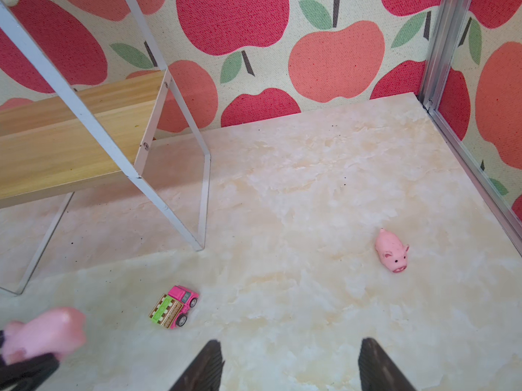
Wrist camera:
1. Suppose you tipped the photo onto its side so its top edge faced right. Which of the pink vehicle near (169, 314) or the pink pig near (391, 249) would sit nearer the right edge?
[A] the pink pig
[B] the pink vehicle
[A]
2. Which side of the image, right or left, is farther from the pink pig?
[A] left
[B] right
[A]
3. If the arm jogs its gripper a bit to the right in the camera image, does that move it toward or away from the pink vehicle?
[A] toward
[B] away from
[B]
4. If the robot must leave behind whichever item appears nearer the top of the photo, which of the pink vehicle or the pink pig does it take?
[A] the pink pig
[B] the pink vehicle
[B]
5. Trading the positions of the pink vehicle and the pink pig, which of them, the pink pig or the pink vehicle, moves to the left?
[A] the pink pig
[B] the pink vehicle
[A]
